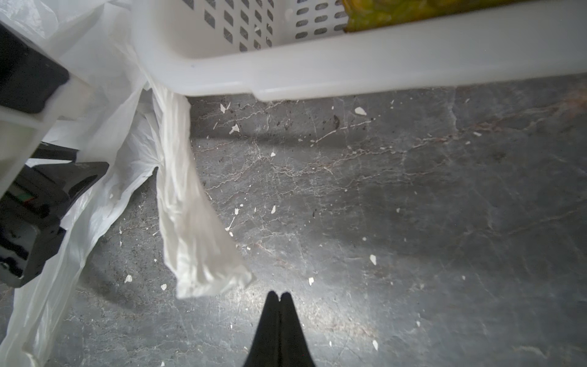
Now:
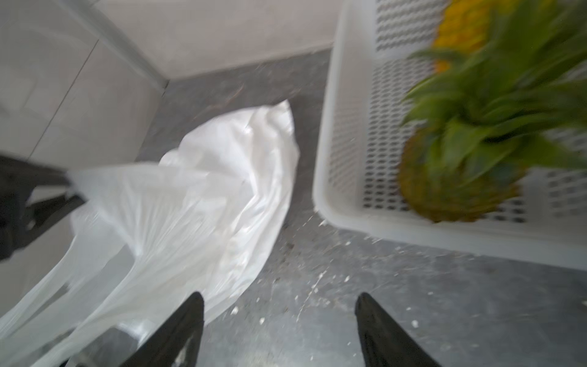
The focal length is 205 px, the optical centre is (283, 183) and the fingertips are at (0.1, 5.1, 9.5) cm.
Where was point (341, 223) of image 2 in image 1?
[191, 83]
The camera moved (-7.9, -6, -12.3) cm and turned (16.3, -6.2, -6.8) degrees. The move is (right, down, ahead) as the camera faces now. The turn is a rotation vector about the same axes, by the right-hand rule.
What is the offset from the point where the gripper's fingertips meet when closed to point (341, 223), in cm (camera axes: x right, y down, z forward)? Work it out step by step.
Same point in image 1: (191, 83)
Lens distortion: small
Without the rotation = (191, 83) rotated by (-16.3, 6.2, 6.8) degrees = (231, 143)
Shift in x = 231 − 341 = -110 px
Pixels from centre = 231 − 283 = -52 px
Depth = (focal length × move right − pixels from centre × move ahead) / shift = (205 × (-7.9) − (-52) × (-12.3)) / (-110) = (-1619.5 − 639.6) / (-110) = -2259.1 / (-110) = 20.5 cm
Right of the camera ≈ 5.8 cm
Down from the camera ≈ 3.7 cm
Offset = (right, down, depth) − fingertips = (5.8, 3.7, 20.5) − (0.1, 5.1, 9.5) = (5.7, -1.4, 11.0) cm
Between the fingers? no
